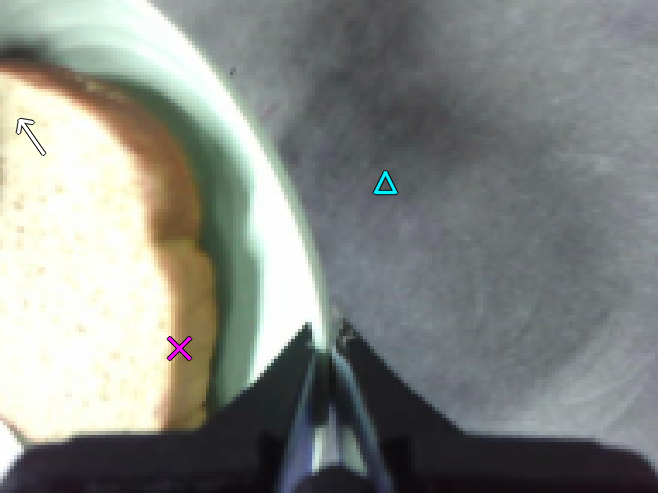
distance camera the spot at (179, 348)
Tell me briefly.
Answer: Estimated at 0.151m.
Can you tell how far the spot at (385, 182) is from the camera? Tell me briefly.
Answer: Roughly 0.270m.
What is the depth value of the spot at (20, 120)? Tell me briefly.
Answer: Roughly 0.154m.
